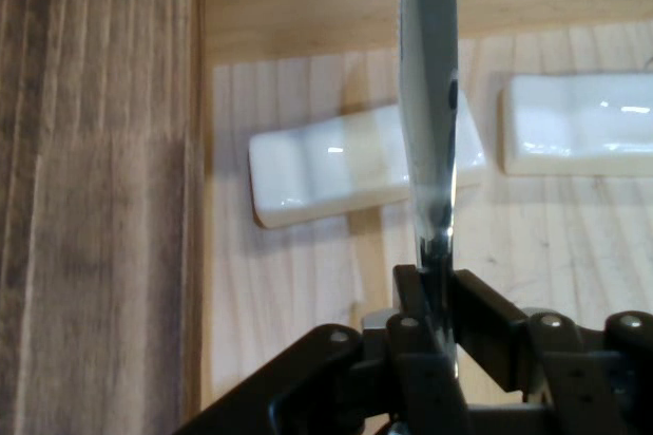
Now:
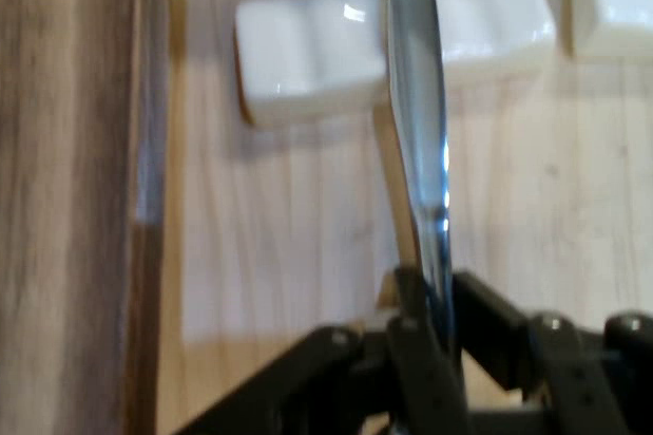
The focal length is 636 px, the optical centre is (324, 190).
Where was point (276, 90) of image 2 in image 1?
[280, 204]
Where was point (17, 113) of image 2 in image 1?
[112, 261]
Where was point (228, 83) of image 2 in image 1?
[244, 194]
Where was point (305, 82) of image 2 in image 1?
[301, 198]
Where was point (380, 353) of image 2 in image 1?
on the gripper
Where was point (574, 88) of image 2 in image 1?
[507, 196]
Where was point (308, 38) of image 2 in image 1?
[303, 164]
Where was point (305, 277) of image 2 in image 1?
hidden
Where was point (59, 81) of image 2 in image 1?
[137, 240]
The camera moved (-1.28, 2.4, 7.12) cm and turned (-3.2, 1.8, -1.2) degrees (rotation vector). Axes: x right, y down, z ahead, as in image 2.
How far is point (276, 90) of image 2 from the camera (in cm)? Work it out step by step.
Same point in image 1: (280, 204)
Lens distortion: small
Corrected for the turn = (280, 204) rotated by (3.2, -1.8, 1.2) degrees = (260, 167)
Parallax in y = 167 - 90 = 77 px
Pixels from centre = 167 - 190 = -23 px
Depth = (focal length * move down - pixels from centre * move ahead) / parallax = (636 * 2.4 - (-23) * 7.12) / 77 = (1526.4 - (-163.76)) / 77 = 1690.16 / 77 = 22.0 cm
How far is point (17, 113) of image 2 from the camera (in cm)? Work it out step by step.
Same point in image 1: (112, 261)
Lens distortion: small
Corrected for the turn = (112, 261) rotated by (3.2, -1.8, 1.2) degrees = (89, 221)
Parallax in y = 221 - 113 = 108 px
Pixels from centre = 221 - 190 = 31 px
Depth = (focal length * move down - pixels from centre * move ahead) / parallax = (636 * 2.4 - 31 * 7.12) / 108 = (1526.4 - 220.72) / 108 = 1305.68 / 108 = 12.1 cm
